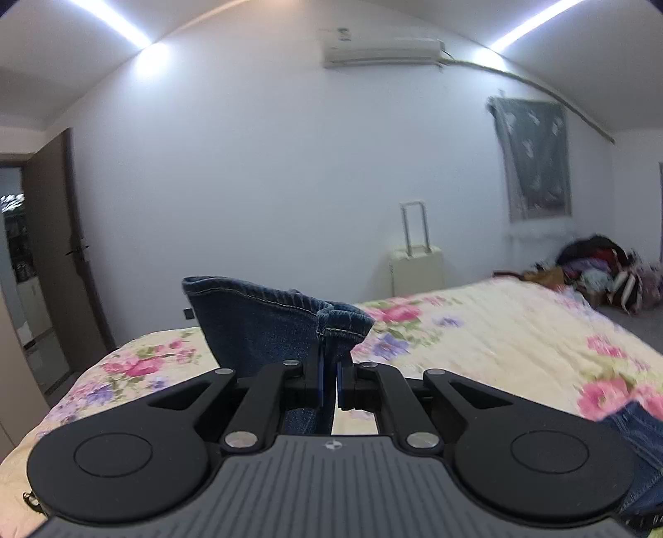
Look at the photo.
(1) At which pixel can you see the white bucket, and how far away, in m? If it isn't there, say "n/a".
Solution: n/a
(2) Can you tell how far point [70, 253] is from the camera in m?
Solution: Approx. 1.70 meters.
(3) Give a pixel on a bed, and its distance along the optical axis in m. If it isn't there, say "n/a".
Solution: [497, 327], 0.74 meters
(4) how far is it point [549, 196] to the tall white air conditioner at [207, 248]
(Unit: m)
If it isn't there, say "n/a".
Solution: n/a
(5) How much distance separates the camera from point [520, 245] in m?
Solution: Approx. 2.26 meters.
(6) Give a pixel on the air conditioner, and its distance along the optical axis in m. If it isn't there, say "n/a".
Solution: [381, 50], 1.77 meters
